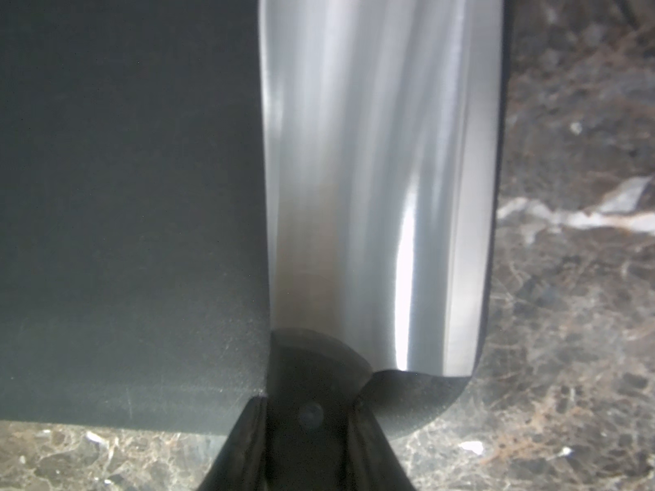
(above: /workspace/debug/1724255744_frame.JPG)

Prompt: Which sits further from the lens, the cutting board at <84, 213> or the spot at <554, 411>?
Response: the spot at <554, 411>

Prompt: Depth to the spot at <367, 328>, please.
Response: roughly 4 inches

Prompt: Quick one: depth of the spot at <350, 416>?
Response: roughly 3 inches

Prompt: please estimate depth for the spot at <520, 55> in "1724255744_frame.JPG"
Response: roughly 3 inches

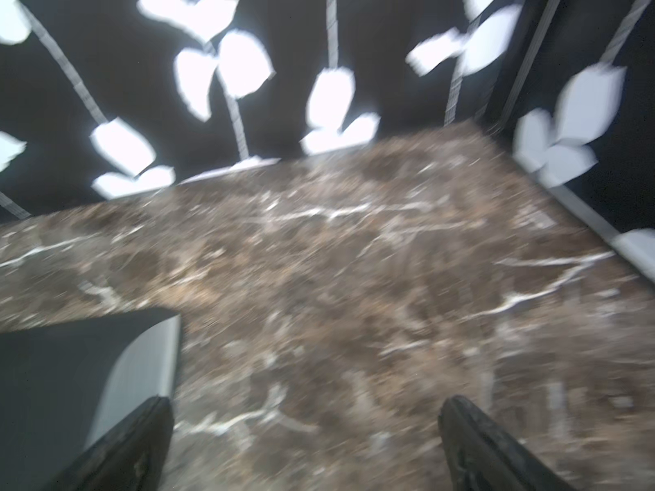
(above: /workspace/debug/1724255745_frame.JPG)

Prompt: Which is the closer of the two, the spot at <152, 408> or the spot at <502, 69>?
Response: the spot at <152, 408>

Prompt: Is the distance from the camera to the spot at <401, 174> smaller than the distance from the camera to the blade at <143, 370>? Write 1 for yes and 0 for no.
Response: 0

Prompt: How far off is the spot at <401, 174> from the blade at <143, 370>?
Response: roughly 16 inches

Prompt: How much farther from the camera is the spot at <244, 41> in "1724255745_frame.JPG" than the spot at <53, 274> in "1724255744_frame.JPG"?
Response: 11 inches

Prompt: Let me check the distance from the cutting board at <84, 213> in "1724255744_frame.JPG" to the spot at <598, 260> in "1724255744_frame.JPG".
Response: roughly 7 inches

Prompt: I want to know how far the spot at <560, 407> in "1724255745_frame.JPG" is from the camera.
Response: roughly 10 inches

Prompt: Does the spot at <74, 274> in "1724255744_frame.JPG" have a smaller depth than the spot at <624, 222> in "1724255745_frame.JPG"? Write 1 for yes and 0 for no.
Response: 1

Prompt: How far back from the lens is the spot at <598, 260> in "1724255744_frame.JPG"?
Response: roughly 4 inches

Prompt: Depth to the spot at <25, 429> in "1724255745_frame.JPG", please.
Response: roughly 9 inches

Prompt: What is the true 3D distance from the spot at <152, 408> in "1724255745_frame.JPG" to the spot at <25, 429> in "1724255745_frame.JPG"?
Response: roughly 11 inches

